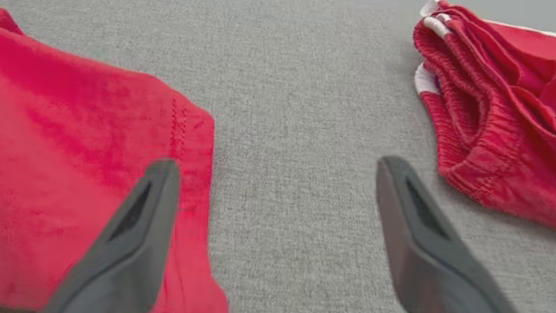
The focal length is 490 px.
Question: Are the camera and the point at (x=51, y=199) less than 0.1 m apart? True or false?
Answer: false

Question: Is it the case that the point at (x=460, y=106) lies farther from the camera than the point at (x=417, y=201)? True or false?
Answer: true

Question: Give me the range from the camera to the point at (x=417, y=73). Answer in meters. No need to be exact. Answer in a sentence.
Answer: The point at (x=417, y=73) is at a depth of 0.28 m.

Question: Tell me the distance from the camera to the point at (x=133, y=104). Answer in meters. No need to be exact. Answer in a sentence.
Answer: The depth of the point at (x=133, y=104) is 0.19 m.

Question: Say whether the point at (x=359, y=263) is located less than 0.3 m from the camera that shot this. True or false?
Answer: true

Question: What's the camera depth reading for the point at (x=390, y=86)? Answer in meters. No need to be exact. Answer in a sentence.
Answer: The distance from the camera to the point at (x=390, y=86) comes out to 0.28 m.

